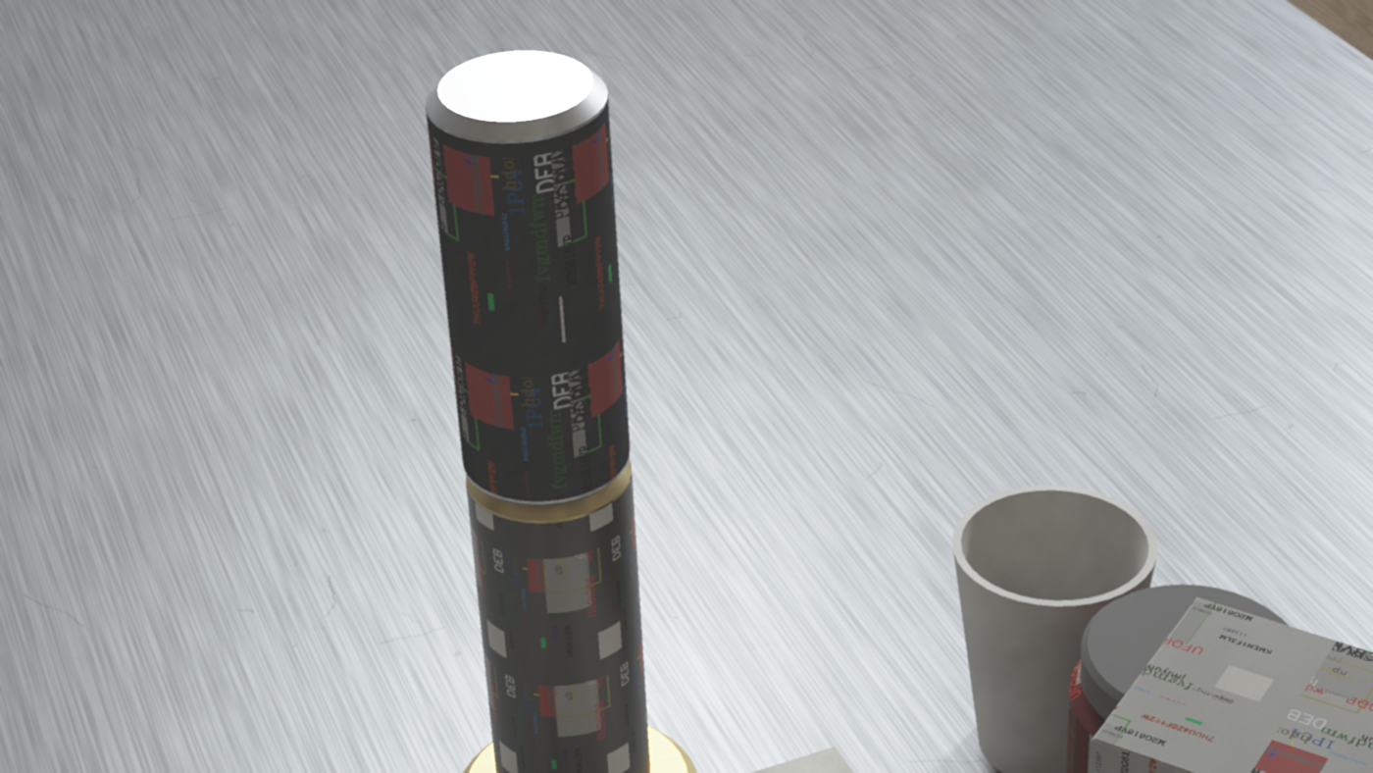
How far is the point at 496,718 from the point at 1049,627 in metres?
0.191

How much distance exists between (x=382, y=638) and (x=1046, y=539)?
0.266 metres

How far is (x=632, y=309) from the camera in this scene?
1259 millimetres

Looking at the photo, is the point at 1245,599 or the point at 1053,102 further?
the point at 1053,102

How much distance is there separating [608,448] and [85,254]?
56.9cm

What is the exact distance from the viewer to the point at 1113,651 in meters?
0.872

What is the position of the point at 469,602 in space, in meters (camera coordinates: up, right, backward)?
(-0.086, -0.087, -1.075)

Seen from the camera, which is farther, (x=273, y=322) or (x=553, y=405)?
(x=273, y=322)

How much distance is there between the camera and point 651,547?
43.34 inches

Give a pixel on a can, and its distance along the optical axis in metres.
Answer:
(562, 632), 0.860 metres

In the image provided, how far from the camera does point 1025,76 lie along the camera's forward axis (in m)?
1.445

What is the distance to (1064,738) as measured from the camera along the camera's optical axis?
955 mm

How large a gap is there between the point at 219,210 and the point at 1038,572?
543 mm

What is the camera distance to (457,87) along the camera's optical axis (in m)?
0.782

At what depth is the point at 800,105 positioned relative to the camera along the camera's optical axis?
142.7cm

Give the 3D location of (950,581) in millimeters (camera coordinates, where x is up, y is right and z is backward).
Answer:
(-78, 105, -1074)

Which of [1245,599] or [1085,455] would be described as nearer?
[1245,599]

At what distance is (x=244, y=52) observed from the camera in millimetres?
1509
